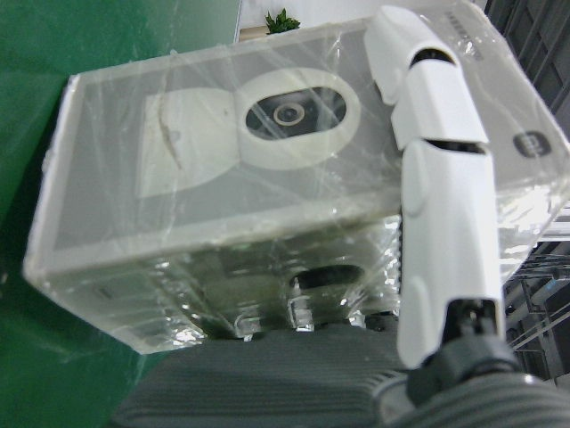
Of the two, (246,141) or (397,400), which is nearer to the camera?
(397,400)

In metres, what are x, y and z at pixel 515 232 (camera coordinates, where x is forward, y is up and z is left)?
(0.127, -0.005, -0.070)

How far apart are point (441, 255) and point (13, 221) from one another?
154mm

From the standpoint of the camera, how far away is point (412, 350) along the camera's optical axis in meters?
0.093

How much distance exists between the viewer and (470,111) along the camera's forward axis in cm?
10.4

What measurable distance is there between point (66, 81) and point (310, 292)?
0.451 ft

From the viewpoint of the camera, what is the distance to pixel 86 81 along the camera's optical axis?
14.6 cm

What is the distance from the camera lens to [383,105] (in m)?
0.129

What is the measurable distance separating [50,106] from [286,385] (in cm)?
14.3

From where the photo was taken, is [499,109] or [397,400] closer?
[397,400]

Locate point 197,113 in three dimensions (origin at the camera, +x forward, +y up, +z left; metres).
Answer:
(0.134, 0.033, 0.029)

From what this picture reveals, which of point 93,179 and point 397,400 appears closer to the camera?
point 397,400

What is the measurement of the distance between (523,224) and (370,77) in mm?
66

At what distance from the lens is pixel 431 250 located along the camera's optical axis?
0.093 metres

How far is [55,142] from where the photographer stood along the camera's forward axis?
5.21 inches

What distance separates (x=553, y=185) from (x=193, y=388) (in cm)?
11.0

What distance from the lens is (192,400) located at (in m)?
0.099

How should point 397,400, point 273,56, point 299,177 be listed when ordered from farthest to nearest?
point 273,56
point 299,177
point 397,400

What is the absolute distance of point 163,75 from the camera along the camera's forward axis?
14.5 cm

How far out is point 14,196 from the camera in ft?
0.517

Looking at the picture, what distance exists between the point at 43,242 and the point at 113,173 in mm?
27

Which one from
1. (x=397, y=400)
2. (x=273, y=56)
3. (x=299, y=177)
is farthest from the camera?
(x=273, y=56)

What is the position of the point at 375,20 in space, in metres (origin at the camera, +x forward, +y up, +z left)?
(0.132, 0.063, -0.029)
